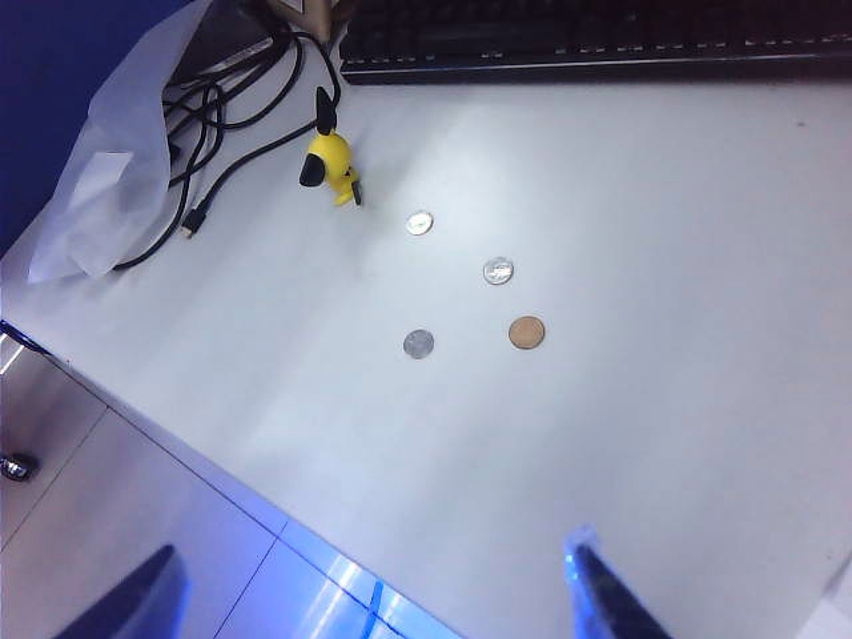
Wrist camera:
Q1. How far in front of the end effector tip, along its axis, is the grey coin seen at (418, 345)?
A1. 23.6 centimetres.

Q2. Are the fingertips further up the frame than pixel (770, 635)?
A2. Yes.

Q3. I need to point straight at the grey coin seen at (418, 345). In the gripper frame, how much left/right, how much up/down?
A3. 0.5 centimetres to the left / 12.1 centimetres down.

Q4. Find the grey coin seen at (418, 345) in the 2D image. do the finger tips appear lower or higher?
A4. Lower.

